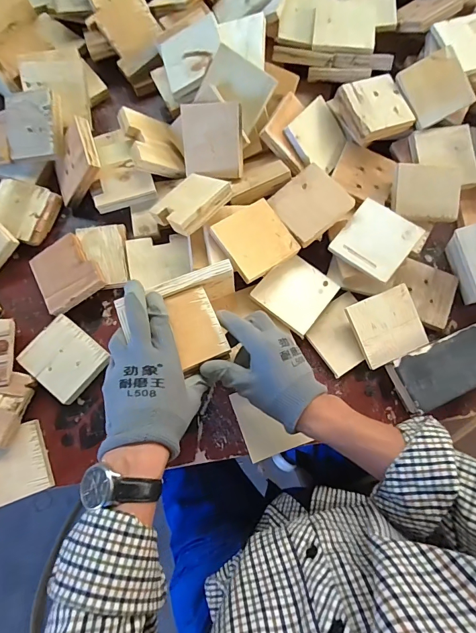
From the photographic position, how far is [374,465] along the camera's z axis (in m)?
0.37

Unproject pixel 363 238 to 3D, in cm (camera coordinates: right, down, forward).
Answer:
(17.1, -10.5, 51.0)

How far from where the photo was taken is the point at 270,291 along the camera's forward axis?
507 millimetres

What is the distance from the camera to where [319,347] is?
1.646ft

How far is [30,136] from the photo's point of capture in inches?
21.55

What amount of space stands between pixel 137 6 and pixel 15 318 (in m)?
0.49

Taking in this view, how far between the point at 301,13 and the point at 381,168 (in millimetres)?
273

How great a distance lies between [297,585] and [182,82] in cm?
63.1

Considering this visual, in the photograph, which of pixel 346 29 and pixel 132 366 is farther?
pixel 346 29

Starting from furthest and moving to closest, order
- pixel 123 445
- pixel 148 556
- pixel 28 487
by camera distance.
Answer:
1. pixel 28 487
2. pixel 123 445
3. pixel 148 556

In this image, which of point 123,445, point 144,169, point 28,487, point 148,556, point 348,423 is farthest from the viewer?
point 144,169

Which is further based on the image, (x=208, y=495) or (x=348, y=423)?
(x=208, y=495)

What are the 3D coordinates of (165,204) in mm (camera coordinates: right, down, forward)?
(-97, -151, 522)

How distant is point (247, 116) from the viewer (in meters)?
0.54

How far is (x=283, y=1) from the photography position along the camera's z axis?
57.8cm

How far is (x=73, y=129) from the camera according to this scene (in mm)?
538

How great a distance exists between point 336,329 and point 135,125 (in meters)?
0.39

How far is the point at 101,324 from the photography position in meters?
0.53

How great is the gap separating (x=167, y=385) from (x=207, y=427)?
0.13m

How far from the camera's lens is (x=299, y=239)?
50.3 cm

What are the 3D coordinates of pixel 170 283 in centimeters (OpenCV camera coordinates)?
(-7.9, -3.8, 44.7)

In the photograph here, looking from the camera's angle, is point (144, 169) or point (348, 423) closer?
point (348, 423)
